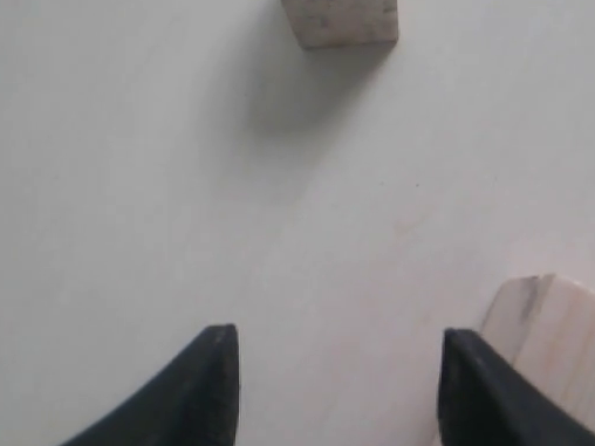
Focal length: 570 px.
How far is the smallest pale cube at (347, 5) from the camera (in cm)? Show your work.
Real size ≈ 3.8 cm
Edge pixels: (284, 5), (396, 5)
Size in pixels = 396 − 284 = 112 px
Distance from the camera = focal length × real size ÷ size in pixels = 570 × 3.8 ÷ 112 = 19.3 cm
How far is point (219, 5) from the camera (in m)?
0.235
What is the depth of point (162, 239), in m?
0.228
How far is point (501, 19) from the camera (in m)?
0.220
